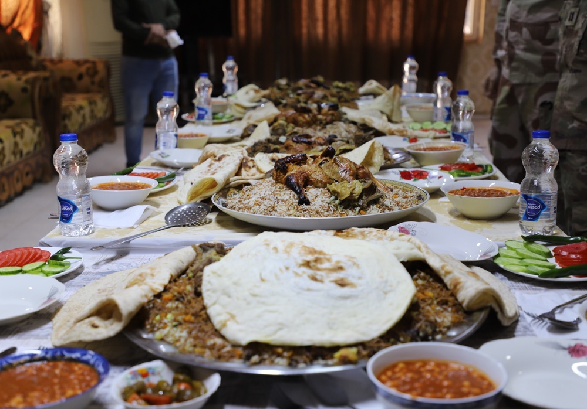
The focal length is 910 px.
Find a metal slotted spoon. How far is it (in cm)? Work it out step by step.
Pixel: (171, 221)
Opposite edges: (92, 249), (209, 206)
Size in the image = √((209 − 92)² + (249 − 206)²) = 125 px
Physical size ≈ 24.0 cm
Depth = focal length × physical size / size in the image = 910 × 24.0 / 125 = 174.7 cm
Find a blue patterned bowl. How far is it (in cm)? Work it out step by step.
Pixel: (439, 355)
Opposite edges: (367, 371), (506, 378)
Size in the image = √((506 − 367)² + (378 − 371)²) = 139 px
Physical size ≈ 16.5 cm
Depth = focal length × physical size / size in the image = 910 × 16.5 / 139 = 108.0 cm
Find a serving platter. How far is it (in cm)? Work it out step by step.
Pixel: (275, 370)
Opposite edges: (131, 340), (478, 329)
Size in the image = √((478 − 131)² + (340 − 329)²) = 347 px
Physical size ≈ 44.3 cm
Depth = focal length × physical size / size in the image = 910 × 44.3 / 347 = 116.2 cm
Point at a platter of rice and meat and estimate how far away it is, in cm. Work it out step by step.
Pixel: (287, 302)
Opposite edges: (55, 316), (509, 291)
Size in the image = √((509 − 55)² + (316 − 291)²) = 455 px
Physical size ≈ 60.7 cm
Depth = focal length × physical size / size in the image = 910 × 60.7 / 455 = 121.4 cm
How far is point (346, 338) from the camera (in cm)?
113.4
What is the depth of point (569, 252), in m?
1.461
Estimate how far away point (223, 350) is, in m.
1.141
